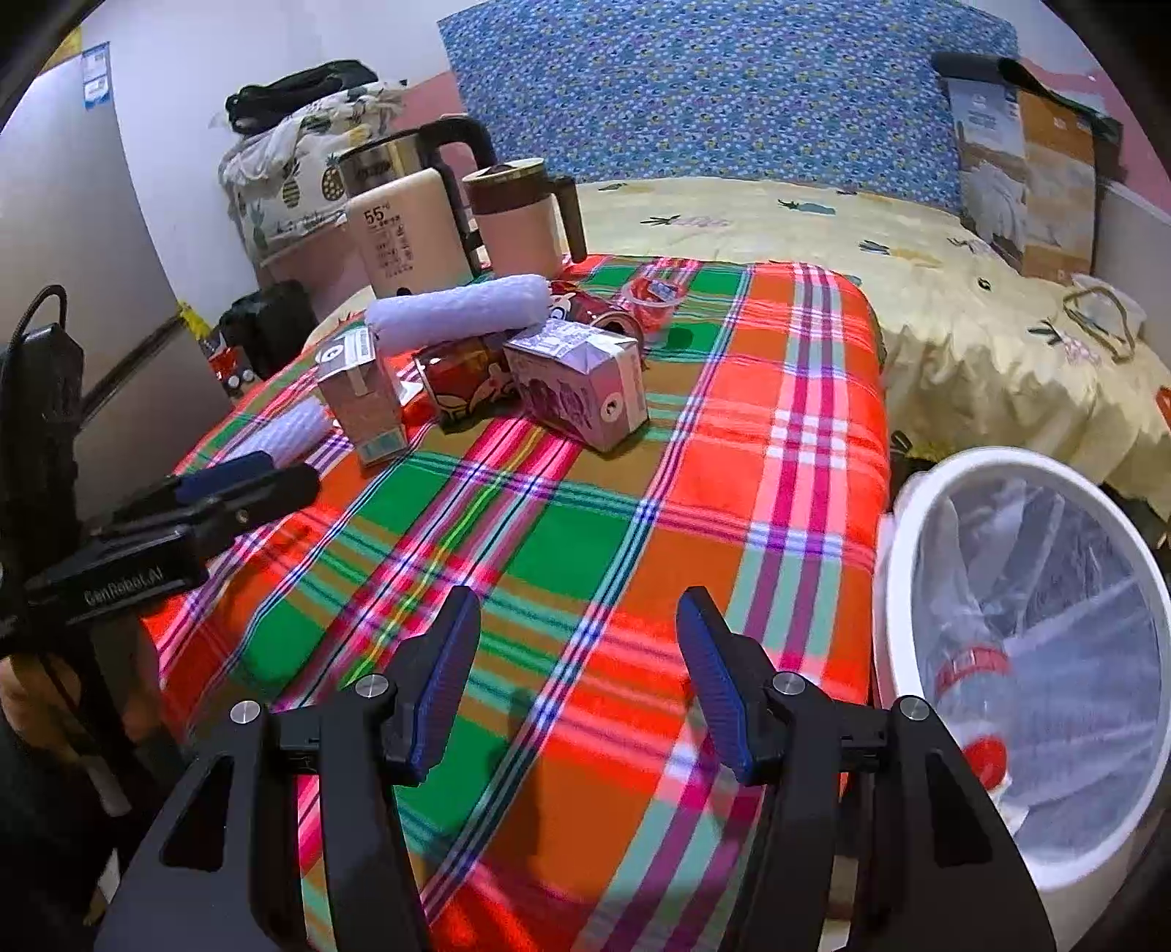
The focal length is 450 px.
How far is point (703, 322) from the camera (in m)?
0.32
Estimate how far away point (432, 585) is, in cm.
19.4
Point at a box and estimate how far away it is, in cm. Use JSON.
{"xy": [579, 375], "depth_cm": 20.6}
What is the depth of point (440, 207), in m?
0.43
